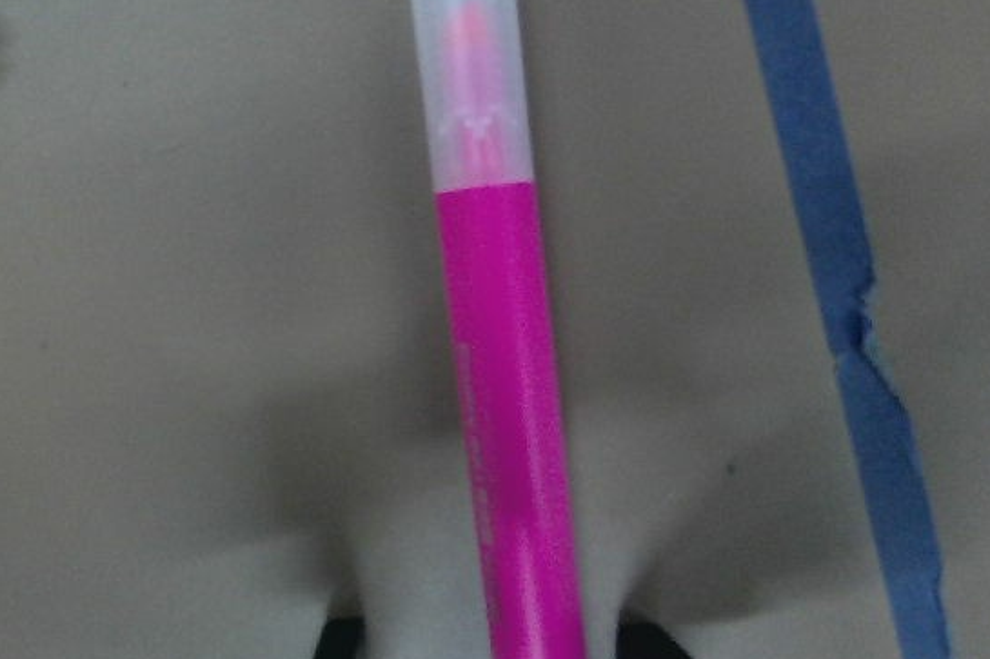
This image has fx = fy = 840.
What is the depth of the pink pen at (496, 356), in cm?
12.7
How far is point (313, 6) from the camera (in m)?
0.133
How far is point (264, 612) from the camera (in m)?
0.149
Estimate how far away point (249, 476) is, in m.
0.146
